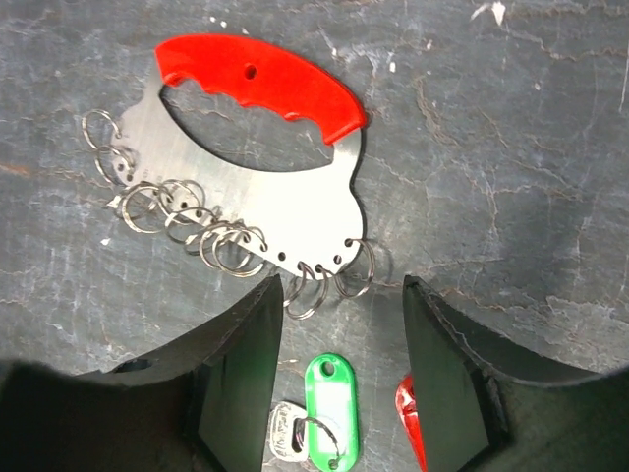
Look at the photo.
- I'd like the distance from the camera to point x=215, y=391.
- 7.4cm.
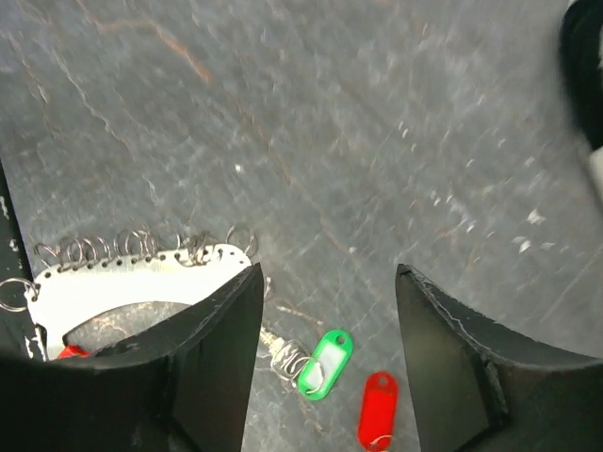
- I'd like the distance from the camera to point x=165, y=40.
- 34.6cm.
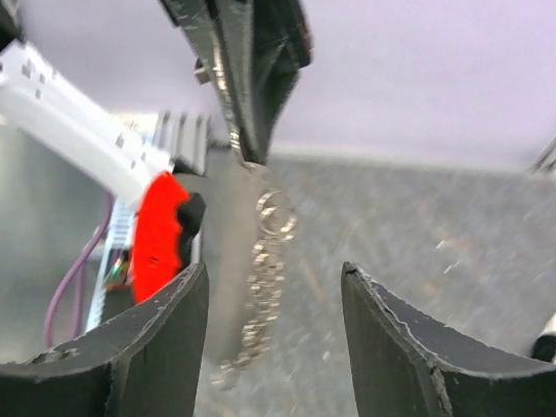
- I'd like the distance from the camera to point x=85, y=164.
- 46.1cm.
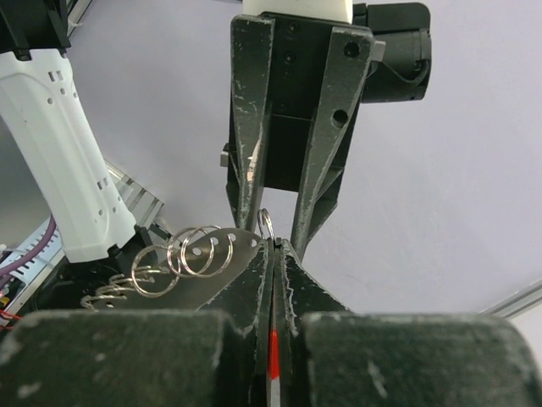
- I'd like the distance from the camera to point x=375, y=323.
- 3.3cm.
